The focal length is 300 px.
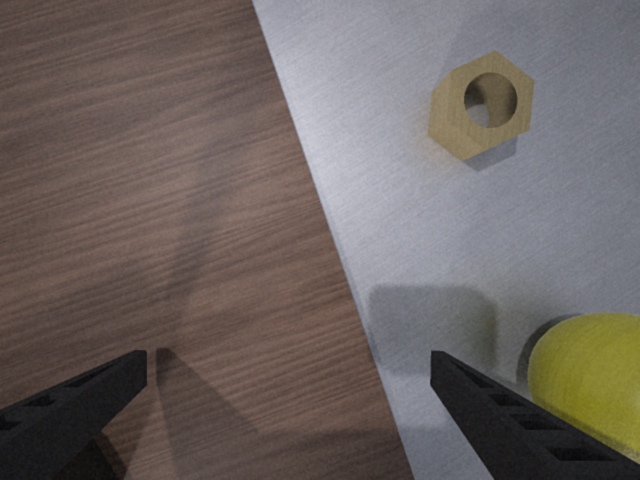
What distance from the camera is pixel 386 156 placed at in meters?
0.125

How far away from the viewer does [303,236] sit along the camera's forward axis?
0.399ft

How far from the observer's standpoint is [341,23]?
123 millimetres

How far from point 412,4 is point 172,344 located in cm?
17.3

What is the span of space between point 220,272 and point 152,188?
0.141ft

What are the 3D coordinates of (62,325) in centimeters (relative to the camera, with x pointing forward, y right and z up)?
(11.7, -10.2, -3.4)

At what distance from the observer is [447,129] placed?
11.3 cm

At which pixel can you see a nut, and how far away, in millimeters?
(496, 95), 119 millimeters

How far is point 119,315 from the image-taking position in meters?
0.118

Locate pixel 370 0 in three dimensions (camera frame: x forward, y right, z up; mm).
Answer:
(123, 21, 100)

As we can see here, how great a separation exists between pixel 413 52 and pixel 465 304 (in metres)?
0.110

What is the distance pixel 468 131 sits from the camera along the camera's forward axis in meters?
0.109

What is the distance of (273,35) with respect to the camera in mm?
121

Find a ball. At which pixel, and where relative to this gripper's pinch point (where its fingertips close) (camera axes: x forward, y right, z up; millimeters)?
(592, 377), offset (-20, 95, 6)

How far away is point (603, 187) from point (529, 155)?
0.037 m

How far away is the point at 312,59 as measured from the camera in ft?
0.402
